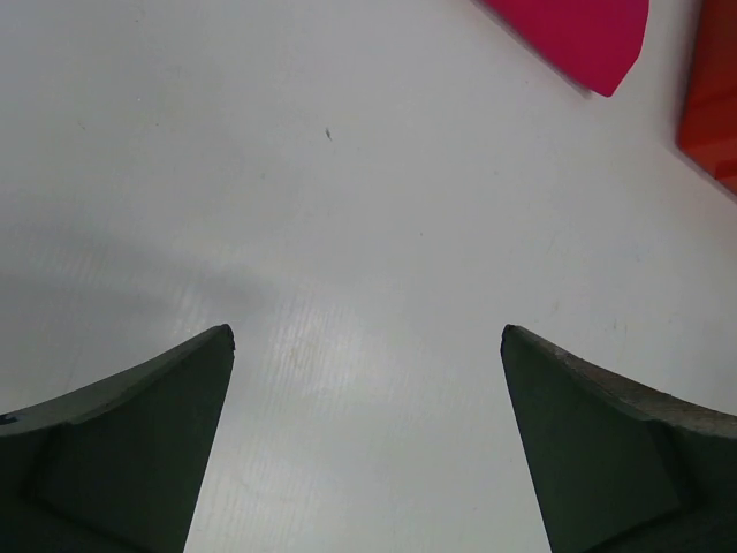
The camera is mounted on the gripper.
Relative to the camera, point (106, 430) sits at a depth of 8.0 cm.
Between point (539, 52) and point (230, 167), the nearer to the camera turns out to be point (230, 167).
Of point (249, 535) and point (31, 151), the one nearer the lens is point (31, 151).
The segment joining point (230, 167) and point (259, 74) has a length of 5.8 cm.
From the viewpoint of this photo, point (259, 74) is 25.9 cm away.
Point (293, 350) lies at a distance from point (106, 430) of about 18.9 cm.
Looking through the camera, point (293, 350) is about 27.0 cm away.
